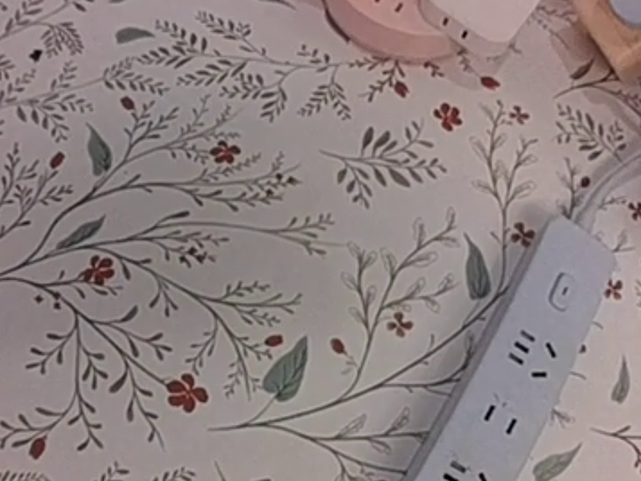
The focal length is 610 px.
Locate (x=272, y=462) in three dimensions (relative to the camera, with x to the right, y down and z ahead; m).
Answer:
(-0.022, 0.104, 0.275)

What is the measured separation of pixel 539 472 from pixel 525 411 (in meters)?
0.046

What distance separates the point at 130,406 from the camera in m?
0.276

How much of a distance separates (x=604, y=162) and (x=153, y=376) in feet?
0.935

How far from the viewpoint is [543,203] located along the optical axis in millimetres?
332

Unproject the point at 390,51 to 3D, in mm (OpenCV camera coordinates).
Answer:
(41, -109, 342)

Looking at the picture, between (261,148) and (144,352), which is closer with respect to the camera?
(144,352)

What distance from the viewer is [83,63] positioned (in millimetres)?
330

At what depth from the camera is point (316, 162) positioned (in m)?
0.325

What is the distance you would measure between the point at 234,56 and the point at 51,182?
4.94 inches

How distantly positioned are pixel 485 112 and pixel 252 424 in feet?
0.715

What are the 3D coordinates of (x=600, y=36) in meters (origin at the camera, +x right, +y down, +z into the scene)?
(0.166, -0.121, 0.324)

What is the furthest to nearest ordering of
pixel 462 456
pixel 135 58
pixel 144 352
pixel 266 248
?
pixel 135 58, pixel 266 248, pixel 144 352, pixel 462 456

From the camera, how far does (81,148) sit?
31.4cm

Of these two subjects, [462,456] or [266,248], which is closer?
[462,456]

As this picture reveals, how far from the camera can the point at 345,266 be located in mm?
308

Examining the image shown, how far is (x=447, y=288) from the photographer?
0.311m

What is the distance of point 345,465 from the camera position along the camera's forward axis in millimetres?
278

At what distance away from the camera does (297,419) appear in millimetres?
282

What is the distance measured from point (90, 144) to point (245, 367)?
0.481ft

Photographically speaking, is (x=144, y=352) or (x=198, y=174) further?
(x=198, y=174)

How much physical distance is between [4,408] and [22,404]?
1.0 cm

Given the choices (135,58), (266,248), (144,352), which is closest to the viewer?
(144,352)
